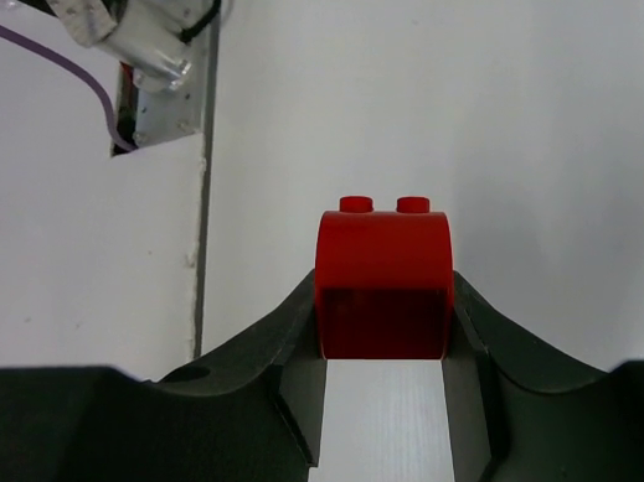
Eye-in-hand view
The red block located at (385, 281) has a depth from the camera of 11 cm.
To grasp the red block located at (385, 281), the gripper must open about 3 cm.
